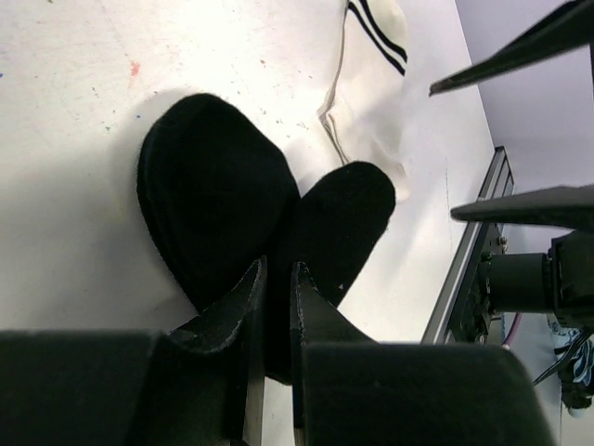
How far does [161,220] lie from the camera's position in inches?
5.06

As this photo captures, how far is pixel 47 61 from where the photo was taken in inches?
4.51

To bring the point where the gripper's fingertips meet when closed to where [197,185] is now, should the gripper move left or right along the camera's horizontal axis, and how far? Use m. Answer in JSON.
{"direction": "left", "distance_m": 0.031}

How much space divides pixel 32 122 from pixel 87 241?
0.130 feet

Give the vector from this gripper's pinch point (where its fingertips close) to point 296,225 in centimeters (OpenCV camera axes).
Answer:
(0.6, -1.8, 0.4)

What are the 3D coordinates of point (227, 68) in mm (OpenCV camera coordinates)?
(-32, -74, 170)

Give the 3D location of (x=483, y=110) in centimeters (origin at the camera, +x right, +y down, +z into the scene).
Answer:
(27.4, -16.8, 52.6)

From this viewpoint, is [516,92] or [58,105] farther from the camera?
[516,92]

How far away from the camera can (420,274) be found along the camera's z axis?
304 millimetres

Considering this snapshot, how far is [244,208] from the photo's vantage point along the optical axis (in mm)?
148

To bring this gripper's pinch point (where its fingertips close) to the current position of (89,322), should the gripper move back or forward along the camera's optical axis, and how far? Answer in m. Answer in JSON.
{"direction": "back", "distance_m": 0.034}

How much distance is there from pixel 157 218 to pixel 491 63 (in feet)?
0.482

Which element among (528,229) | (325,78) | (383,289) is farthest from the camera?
(528,229)

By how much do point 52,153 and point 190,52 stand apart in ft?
0.243

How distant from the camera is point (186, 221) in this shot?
13.2cm

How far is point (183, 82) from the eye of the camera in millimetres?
152

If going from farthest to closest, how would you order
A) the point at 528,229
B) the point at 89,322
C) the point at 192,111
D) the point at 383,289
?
the point at 528,229 > the point at 383,289 > the point at 192,111 > the point at 89,322

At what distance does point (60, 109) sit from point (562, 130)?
2.098ft

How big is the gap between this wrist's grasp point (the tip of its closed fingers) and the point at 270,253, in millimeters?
8

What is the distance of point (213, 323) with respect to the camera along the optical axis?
83 millimetres

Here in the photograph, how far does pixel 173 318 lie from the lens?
0.137 metres

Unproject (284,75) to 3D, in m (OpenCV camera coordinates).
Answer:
(-0.006, -0.083, 0.200)

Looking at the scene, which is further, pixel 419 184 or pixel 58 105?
pixel 419 184

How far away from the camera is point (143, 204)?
13.0 cm

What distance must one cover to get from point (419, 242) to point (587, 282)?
151mm

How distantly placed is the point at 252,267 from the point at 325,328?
5.6cm
